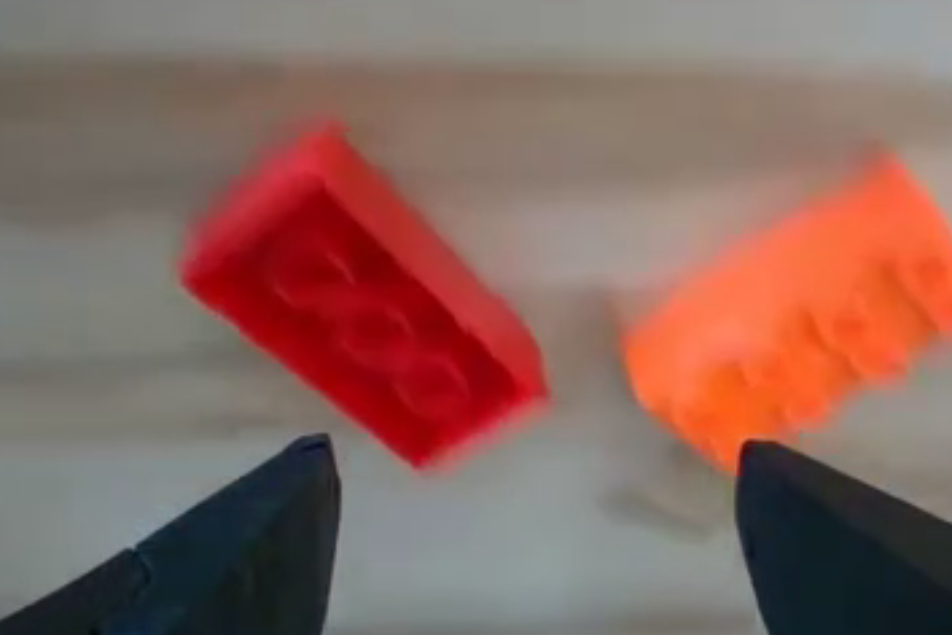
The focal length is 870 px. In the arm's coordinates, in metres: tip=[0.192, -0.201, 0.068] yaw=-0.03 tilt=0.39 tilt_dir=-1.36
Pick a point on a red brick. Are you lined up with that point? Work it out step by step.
Red brick: at (367, 308)
Spot straight below the gripper: (483, 184)
Error right in the image ≈ -0.022 m
Error up in the image ≈ -0.008 m
Image right, in the arm's axes = (cos(yaw), sin(yaw)) = (cos(-0.03), sin(-0.03)) = (1.000, -0.030)
Image up, in the arm's axes = (-sin(yaw), cos(yaw)) = (0.030, 1.000)
Move = error right × image right + error up × image up = -0.022 × (1.000, -0.030) + (-0.008) × (0.030, 1.000) = (-0.022, -0.007) m
Target = tip + move = (0.192, -0.201) + (-0.022, -0.007) = (0.170, -0.208) m
Distance to move = √((-0.022)² + (-0.007)²) = 0.023 m
Lined up (within 0.02 m)? 0.023 ≥ 0.02, so no
